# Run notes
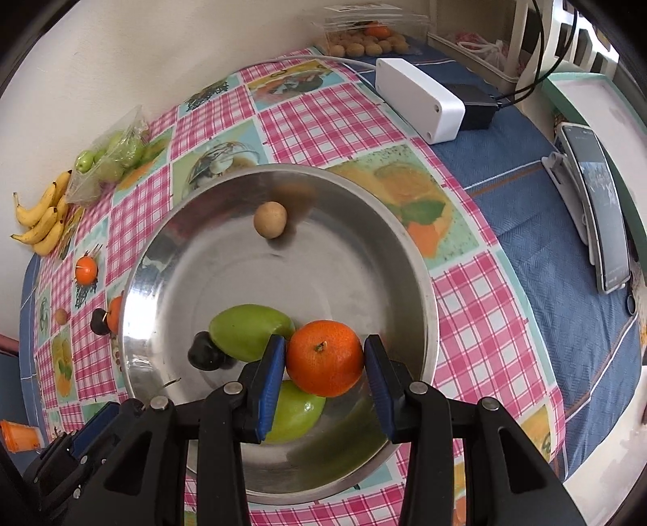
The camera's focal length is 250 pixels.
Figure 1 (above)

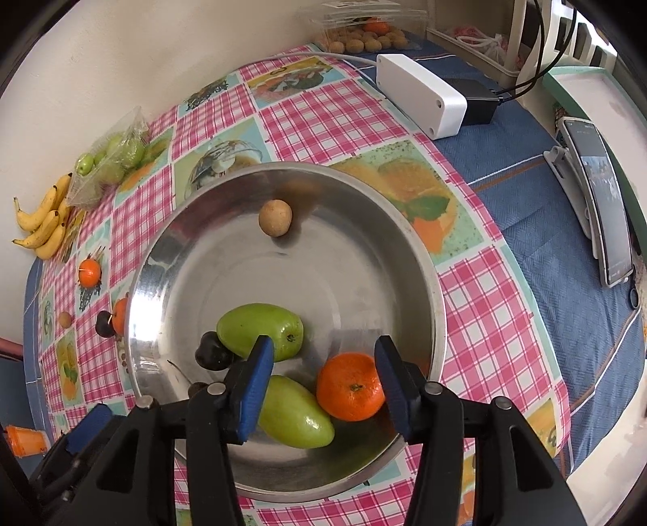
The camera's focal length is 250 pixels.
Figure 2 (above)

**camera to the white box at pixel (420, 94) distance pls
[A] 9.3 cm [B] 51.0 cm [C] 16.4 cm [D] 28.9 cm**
[C]

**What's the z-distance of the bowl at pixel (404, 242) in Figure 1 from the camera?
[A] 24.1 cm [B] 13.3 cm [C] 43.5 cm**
[B]

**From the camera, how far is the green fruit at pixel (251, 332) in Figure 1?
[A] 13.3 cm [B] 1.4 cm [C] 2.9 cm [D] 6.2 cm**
[A]

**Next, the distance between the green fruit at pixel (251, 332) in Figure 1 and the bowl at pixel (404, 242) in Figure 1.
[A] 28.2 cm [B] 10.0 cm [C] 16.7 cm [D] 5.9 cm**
[B]

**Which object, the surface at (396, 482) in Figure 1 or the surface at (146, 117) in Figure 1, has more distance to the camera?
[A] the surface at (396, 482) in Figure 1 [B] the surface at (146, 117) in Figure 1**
[B]

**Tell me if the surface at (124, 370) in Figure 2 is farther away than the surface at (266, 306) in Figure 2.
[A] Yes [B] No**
[A]

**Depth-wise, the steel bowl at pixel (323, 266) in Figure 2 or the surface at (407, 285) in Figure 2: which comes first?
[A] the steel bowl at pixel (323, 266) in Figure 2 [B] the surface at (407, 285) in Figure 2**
[B]

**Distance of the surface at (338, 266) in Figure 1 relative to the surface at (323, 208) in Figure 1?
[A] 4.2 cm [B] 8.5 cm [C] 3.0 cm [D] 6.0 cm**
[A]

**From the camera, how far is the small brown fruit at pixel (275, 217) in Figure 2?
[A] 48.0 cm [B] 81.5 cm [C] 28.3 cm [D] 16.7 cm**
[D]

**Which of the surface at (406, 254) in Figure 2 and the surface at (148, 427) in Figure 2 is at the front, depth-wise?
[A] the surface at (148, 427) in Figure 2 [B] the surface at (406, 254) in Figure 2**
[A]

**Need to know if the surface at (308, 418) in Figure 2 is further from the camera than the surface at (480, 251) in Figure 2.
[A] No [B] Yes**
[A]

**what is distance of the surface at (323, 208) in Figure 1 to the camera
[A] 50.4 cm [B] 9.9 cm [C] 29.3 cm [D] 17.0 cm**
[D]

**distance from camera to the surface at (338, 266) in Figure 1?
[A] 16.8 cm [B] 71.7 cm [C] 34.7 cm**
[A]

